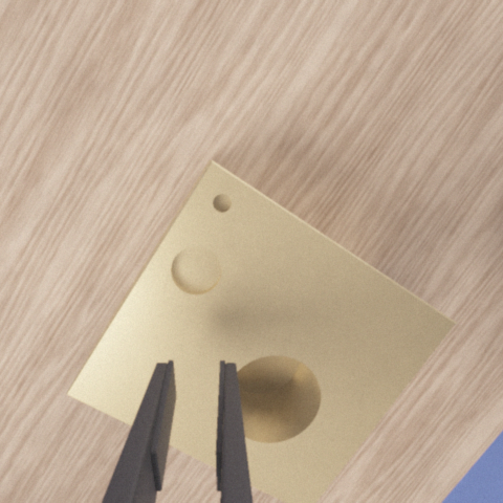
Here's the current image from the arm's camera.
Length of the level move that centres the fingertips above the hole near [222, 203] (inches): 2
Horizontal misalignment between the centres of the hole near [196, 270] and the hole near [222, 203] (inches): 1
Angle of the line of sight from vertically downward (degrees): 14
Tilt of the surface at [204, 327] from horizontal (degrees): 0
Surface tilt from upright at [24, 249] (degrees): 90
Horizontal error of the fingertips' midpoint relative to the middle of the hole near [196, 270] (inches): 1
